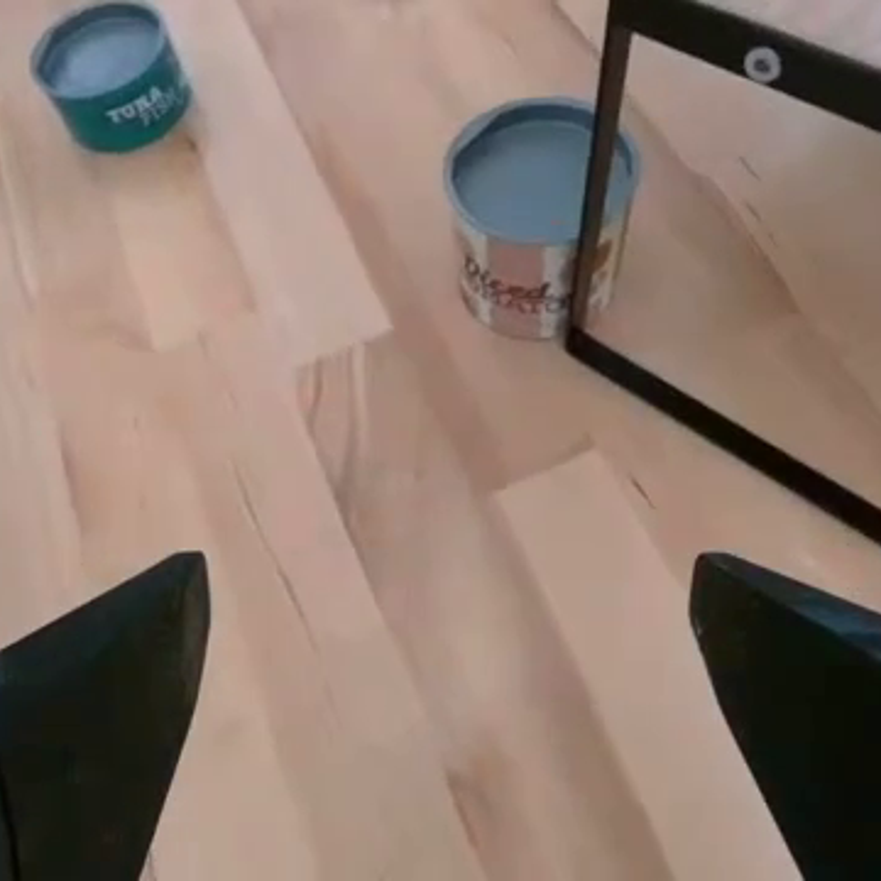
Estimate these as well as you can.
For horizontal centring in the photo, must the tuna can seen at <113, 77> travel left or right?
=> right
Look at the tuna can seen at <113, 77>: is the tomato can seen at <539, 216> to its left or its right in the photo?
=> right
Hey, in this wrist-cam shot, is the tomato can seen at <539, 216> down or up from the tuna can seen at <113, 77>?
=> down
